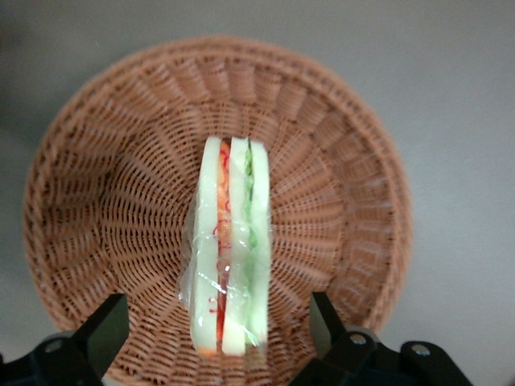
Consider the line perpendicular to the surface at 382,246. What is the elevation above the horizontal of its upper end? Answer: Around 32 degrees
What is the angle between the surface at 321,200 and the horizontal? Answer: Around 2 degrees
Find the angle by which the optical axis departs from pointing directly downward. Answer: Around 9 degrees
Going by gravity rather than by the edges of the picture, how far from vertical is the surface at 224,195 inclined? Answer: Around 59 degrees
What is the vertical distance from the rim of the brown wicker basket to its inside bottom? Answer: Around 4.6cm
